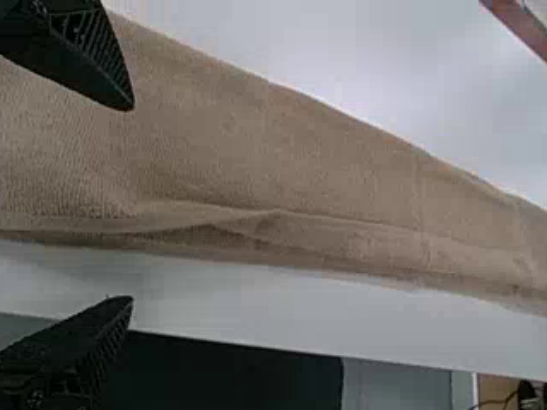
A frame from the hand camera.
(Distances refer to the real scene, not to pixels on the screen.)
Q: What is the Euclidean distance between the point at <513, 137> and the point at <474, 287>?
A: Roughly 11.6 inches
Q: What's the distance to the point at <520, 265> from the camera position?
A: Roughly 17.7 inches
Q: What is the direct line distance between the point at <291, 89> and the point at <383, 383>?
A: Roughly 54.3 inches
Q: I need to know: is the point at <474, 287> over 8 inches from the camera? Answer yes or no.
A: Yes
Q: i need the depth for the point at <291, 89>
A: Roughly 12.8 inches
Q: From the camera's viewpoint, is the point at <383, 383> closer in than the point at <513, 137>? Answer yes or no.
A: No
